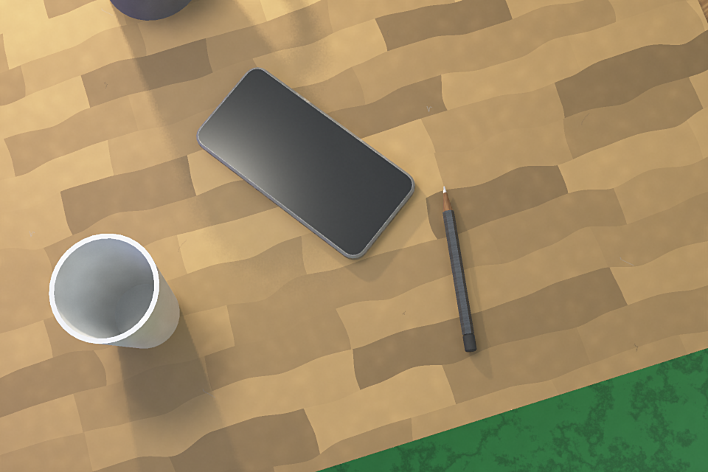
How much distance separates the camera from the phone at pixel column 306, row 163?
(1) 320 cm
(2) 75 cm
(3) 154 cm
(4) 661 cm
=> (2) 75 cm
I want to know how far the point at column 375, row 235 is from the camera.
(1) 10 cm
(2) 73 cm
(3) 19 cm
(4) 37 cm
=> (2) 73 cm
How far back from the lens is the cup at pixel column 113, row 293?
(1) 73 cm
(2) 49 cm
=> (1) 73 cm
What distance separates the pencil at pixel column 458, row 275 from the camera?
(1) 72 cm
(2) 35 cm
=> (1) 72 cm
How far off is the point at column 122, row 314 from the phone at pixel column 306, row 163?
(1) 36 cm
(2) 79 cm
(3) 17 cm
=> (3) 17 cm
